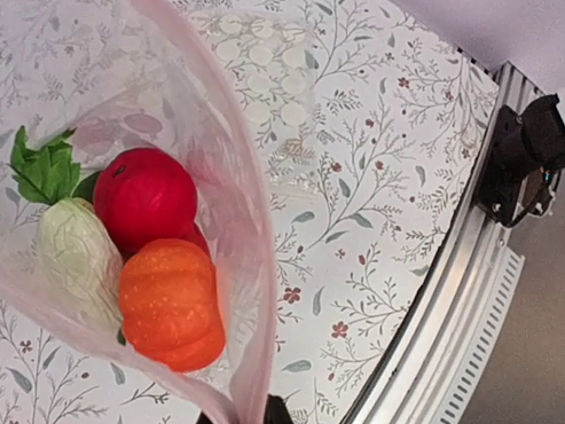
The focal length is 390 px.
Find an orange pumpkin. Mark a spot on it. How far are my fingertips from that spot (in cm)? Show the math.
Where the fingertips would meet: pixel (243, 411), depth ≈ 9.4 cm
Orange pumpkin: pixel (169, 299), depth ≈ 20.3 cm
Forward = object depth - fingertip depth = 20.3 - 9.4 = 10.9 cm
Right of the fingertips ≈ -4.0 cm
Down from the fingertips ≈ -0.6 cm
Straight-line distance = sqrt(forward^2 + right^2 + down^2) = sqrt(10.9^2 + (-4.0)^2 + (-0.6)^2) = 11.6 cm
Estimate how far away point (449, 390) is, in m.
0.376
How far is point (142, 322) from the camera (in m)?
0.202
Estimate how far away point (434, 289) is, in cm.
40.8
